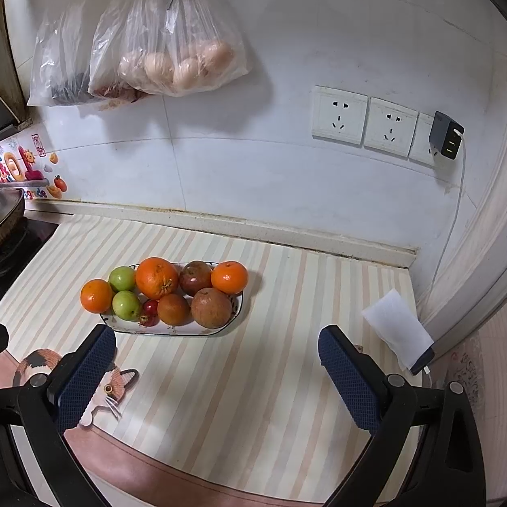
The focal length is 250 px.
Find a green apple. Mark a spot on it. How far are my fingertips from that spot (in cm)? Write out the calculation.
Where the fingertips would meet: at (218, 325), depth ≈ 12.9 cm
Green apple: at (126, 305), depth ≈ 41.5 cm
Forward = object depth - fingertip depth = 41.5 - 12.9 = 28.6 cm
Right of the fingertips ≈ -15.7 cm
Down from the fingertips ≈ 4.9 cm
Distance = sqrt(forward^2 + right^2 + down^2) = sqrt(28.6^2 + (-15.7)^2 + 4.9^2) = 33.0 cm
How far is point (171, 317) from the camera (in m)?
0.400
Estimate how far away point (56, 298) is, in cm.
50.3
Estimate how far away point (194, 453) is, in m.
0.282
